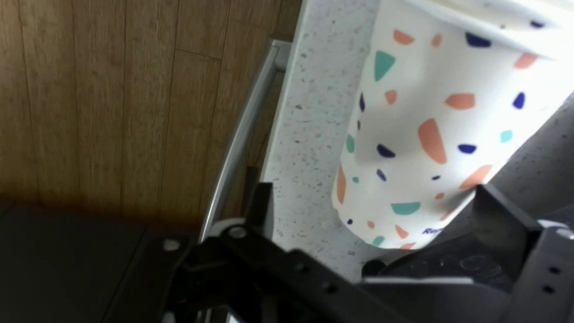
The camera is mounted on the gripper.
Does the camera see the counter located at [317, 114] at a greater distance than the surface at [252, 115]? No.
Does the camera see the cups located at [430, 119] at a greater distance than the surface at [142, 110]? No.
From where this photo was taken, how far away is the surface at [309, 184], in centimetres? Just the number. 23
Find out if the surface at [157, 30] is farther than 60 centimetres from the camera Yes.
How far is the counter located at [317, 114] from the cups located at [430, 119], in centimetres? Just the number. 9
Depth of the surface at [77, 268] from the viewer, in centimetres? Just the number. 107
